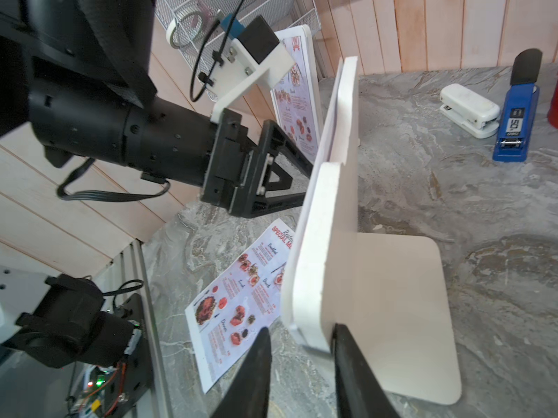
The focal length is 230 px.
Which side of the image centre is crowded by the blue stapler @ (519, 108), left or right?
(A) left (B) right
B

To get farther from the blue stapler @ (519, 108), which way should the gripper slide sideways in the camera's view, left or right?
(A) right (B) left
B

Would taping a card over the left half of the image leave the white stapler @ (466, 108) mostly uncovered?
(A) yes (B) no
A

